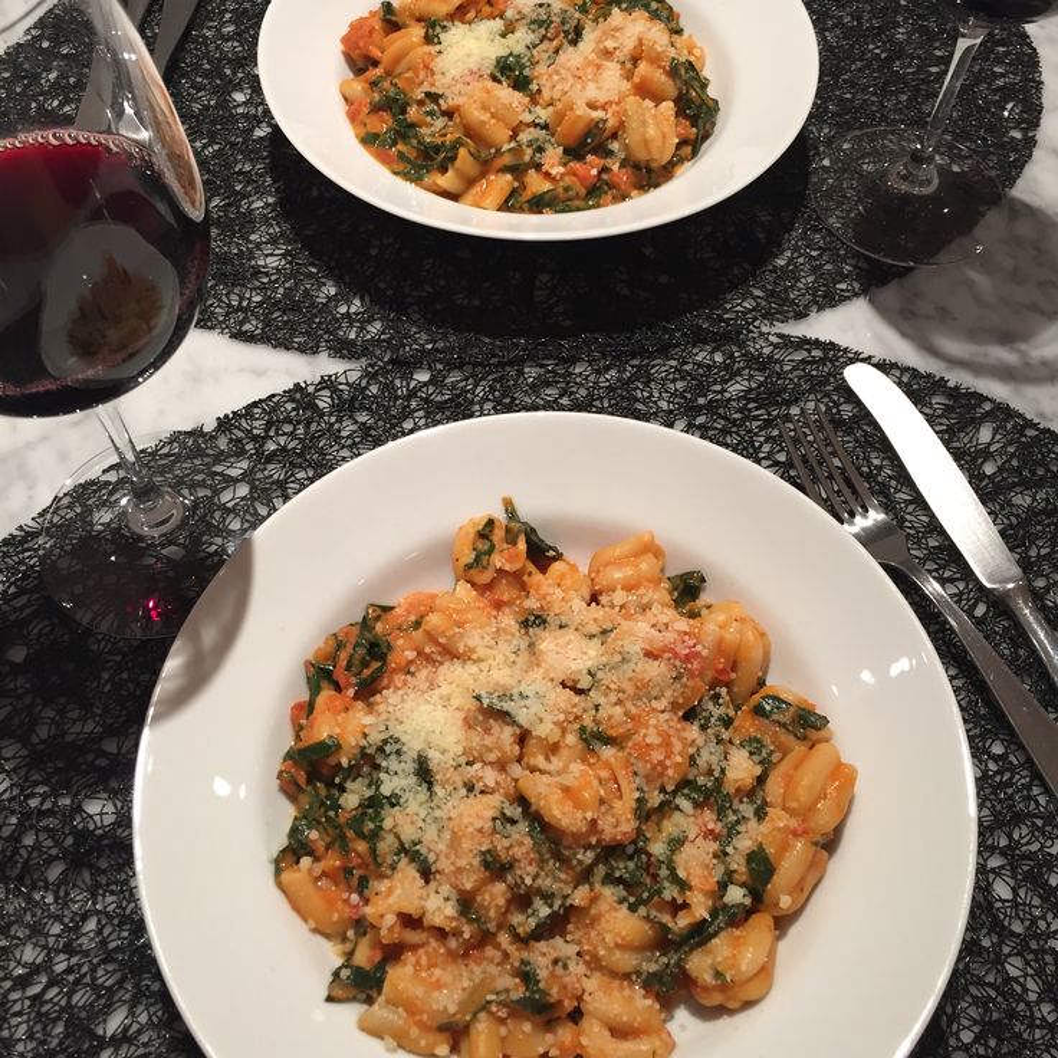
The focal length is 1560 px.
For the log: distance between the spinach leaf at [687, 945] and the pasta dish at [551, 804]? -> 0.057 metres
For the log: distance between the dinner fork at [894, 552] and the glass stem at [942, 111]? -> 0.207 metres
For the log: distance between the spot at [324, 906] and the glass base at [127, 555]? -> 0.157 metres
For the log: distance between the spot at [419, 390] and the spot at [89, 285]? -> 0.162 metres
Distance of the pasta dish at [551, 804] from the lens? -> 0.451 metres
From the camera, how far is the glass base at [127, 555]? -> 0.545 metres
Camera distance of the dinner fork? -> 0.533 metres
What's the camera's distance to the spinach leaf at [687, 945]? -> 0.450 metres
